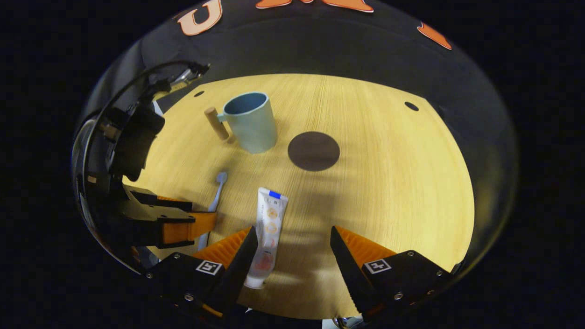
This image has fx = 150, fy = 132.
<question>How far is the spot at pixel 233,89 away from the spot at pixel 368,166?
A. 22.0 inches
B. 47.6 inches</question>
<answer>A. 22.0 inches</answer>
<question>How far is the spot at pixel 230,169 away from the spot at pixel 356,254?
A. 4.7 inches
B. 9.9 inches</question>
<answer>B. 9.9 inches</answer>
<question>How far is the spot at pixel 355,90 away from the spot at pixel 277,80?
A. 16.9 inches
B. 4.7 inches
C. 11.1 inches
D. 7.2 inches</question>
<answer>C. 11.1 inches</answer>
<question>Pick the nearer of the spot at pixel 277,80 and the spot at pixel 230,169.
A. the spot at pixel 277,80
B. the spot at pixel 230,169</question>
<answer>B. the spot at pixel 230,169</answer>
<question>Where along the depth axis is the spot at pixel 368,166, counting from the camera?
A. 5.4 inches
B. 9.6 inches
C. 16.9 inches
D. 29.9 inches</question>
<answer>B. 9.6 inches</answer>
<question>Which of the spot at pixel 355,90 or the spot at pixel 233,89 is the shorter distance from the camera?
A. the spot at pixel 355,90
B. the spot at pixel 233,89</question>
<answer>A. the spot at pixel 355,90</answer>
<question>From this vantage point, how far off is the spot at pixel 361,189?
A. 16.6 inches
B. 31.6 inches
C. 60.1 inches
D. 8.7 inches</question>
<answer>D. 8.7 inches</answer>
<question>Find out if the spot at pixel 356,254 is farther than 1 inch from the camera
A. Yes
B. No</question>
<answer>A. Yes</answer>
